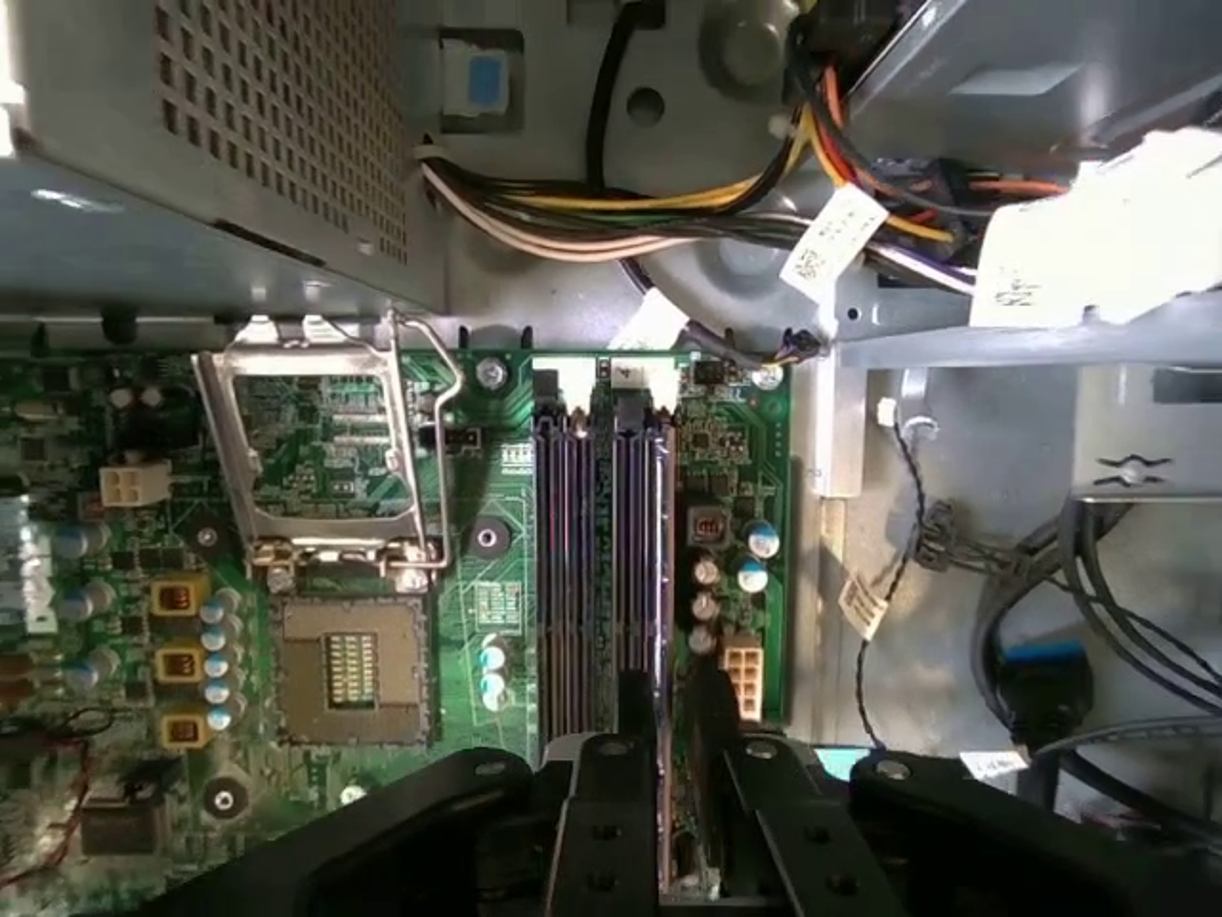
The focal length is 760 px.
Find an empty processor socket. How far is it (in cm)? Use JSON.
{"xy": [344, 660], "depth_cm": 20.5}
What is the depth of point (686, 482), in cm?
20.1
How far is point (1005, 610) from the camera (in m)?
0.215
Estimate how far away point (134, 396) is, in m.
0.191
